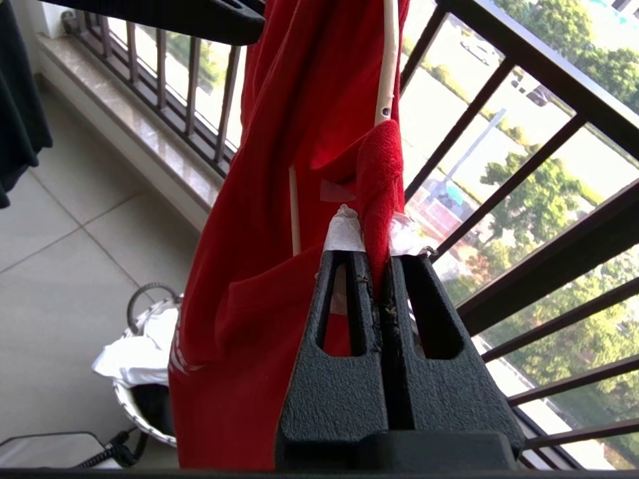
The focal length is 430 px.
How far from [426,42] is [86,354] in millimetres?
1129

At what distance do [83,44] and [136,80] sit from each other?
11.36 inches

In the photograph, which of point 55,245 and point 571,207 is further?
point 55,245

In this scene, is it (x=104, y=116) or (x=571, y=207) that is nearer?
(x=571, y=207)

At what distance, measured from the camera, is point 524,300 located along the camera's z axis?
2.491 feet

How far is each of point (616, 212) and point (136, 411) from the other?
907 millimetres

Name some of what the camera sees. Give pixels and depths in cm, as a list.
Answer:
- laundry basket [136, 400]: 90.7 cm

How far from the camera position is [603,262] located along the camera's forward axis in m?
0.634

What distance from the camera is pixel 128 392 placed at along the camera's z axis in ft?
2.935

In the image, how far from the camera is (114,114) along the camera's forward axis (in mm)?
1364

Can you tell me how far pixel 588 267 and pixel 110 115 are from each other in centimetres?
136.2

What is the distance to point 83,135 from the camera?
1.559 m

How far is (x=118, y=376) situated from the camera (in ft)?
2.902

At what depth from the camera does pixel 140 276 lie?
1.318 metres

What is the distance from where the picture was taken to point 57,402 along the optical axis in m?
1.117

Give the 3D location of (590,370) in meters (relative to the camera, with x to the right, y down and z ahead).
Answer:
(0.469, 0.228, 0.738)

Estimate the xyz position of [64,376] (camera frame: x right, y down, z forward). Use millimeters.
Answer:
(-668, 358, 1150)

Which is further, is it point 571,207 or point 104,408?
point 104,408
